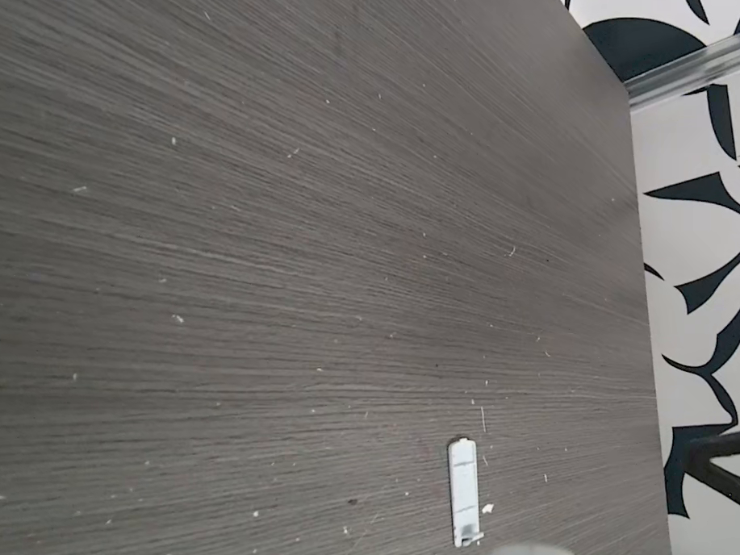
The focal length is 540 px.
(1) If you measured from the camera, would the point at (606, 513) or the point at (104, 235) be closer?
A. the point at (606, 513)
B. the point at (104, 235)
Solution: B. the point at (104, 235)
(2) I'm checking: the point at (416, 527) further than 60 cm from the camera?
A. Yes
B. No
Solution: B. No
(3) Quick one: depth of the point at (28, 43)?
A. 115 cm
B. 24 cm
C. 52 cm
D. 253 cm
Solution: B. 24 cm
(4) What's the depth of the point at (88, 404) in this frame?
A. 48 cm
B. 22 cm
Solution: B. 22 cm
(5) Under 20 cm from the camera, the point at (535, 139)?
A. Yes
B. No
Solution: B. No
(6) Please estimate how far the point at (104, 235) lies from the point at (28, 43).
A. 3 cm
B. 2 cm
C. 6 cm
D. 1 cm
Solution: C. 6 cm
